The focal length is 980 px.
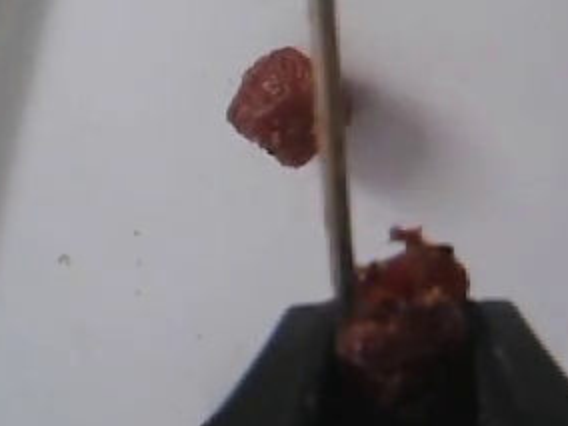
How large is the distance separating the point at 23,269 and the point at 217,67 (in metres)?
0.084

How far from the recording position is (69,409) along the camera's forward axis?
29.5 cm

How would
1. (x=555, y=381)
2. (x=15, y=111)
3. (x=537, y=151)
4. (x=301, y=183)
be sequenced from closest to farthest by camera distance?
(x=555, y=381), (x=537, y=151), (x=301, y=183), (x=15, y=111)

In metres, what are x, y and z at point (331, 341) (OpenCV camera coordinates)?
(0.005, 0.014, 0.108)

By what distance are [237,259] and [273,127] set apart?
5.4 centimetres

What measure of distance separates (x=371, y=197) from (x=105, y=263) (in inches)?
3.07

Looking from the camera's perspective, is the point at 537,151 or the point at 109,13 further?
the point at 109,13

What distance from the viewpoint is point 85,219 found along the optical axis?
27.3 cm

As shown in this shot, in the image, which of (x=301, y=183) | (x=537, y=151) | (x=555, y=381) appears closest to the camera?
(x=555, y=381)

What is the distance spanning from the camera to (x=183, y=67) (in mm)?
249

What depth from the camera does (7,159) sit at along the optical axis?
0.275 metres

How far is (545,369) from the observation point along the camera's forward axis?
9.6 cm

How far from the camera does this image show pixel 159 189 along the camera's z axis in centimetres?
26.2

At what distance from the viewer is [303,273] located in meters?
0.256

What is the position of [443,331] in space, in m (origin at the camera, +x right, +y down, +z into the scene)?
(0.018, 0.013, 0.109)

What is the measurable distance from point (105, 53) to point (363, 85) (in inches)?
2.69

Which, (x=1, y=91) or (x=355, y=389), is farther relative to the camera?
(x=1, y=91)

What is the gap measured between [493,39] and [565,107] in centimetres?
2.3

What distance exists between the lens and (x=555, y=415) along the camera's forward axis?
88mm

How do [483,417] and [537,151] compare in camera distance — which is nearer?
[483,417]

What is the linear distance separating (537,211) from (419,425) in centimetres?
13.0

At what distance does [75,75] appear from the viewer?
10.23 inches

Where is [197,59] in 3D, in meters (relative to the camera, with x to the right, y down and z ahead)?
(-0.022, -0.039, 0.247)
